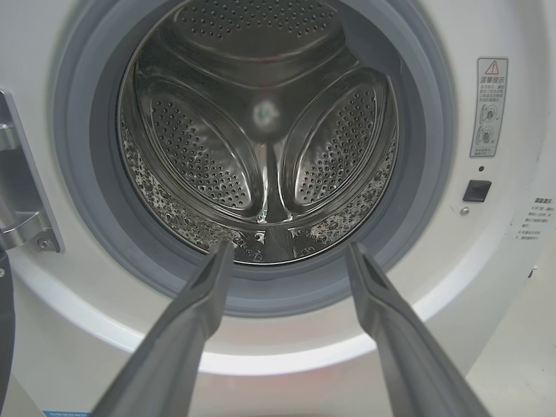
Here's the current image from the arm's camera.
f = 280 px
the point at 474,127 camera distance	213mm.
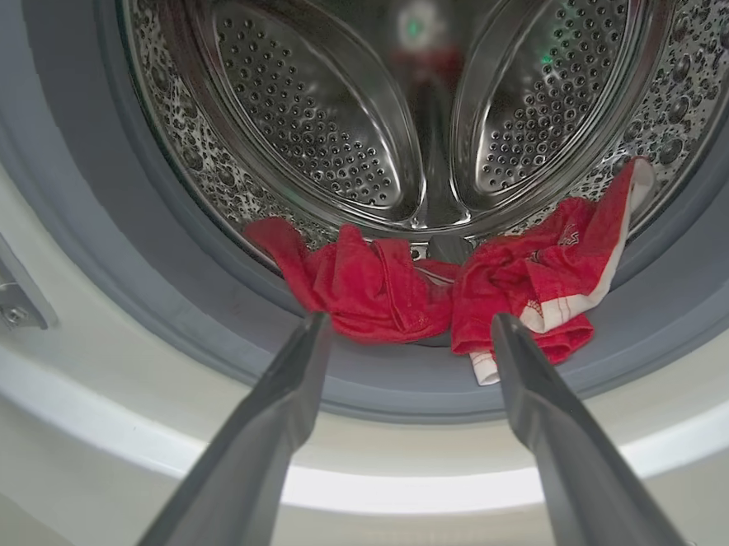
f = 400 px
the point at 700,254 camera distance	178mm.
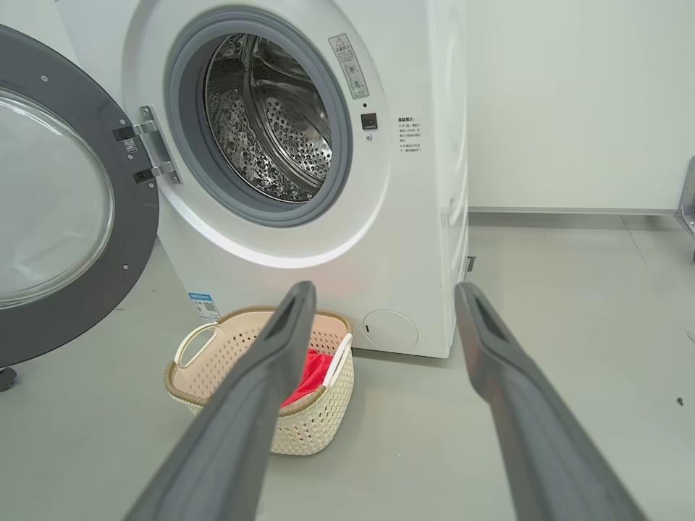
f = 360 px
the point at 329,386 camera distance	517mm.
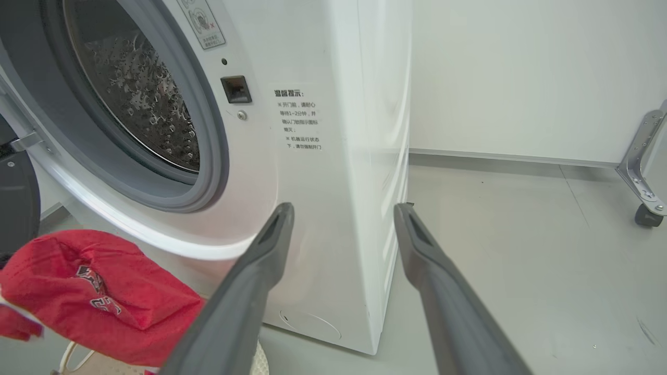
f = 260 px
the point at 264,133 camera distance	224mm.
